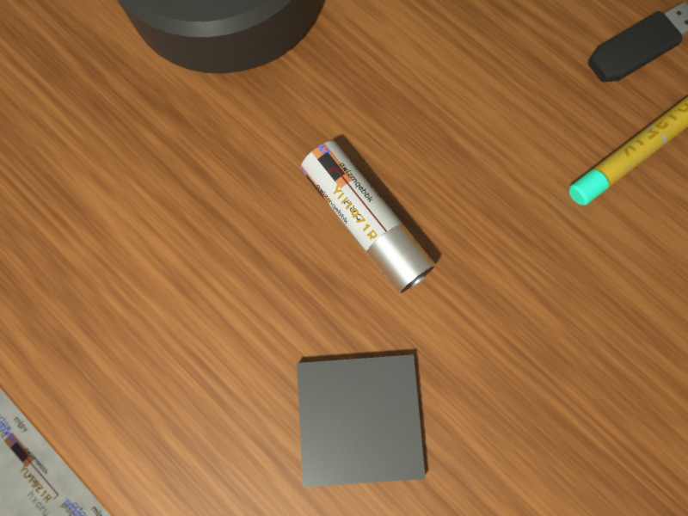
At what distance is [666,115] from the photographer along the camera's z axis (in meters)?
0.24

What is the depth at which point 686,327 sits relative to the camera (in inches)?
8.94

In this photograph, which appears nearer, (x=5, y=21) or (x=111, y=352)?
(x=111, y=352)

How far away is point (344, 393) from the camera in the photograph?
0.724 feet

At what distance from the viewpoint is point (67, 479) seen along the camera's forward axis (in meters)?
0.98

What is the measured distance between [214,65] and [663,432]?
231 mm

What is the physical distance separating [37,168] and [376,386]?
0.563ft

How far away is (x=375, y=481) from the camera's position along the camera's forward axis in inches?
8.40

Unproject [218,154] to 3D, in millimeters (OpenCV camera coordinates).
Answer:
(-54, -44, 250)

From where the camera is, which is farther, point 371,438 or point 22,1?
point 22,1

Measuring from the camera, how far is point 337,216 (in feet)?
0.77

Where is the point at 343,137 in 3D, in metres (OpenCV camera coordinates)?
(0.000, -0.052, 0.250)

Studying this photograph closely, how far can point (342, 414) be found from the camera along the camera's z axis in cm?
21.9

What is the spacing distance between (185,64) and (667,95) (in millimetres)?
207

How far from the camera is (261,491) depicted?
0.22m

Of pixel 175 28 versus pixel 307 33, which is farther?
pixel 307 33

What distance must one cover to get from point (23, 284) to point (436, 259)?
170mm

